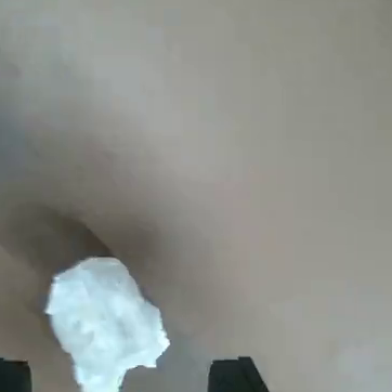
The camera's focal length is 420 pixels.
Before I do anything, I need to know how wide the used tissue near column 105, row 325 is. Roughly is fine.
6 cm

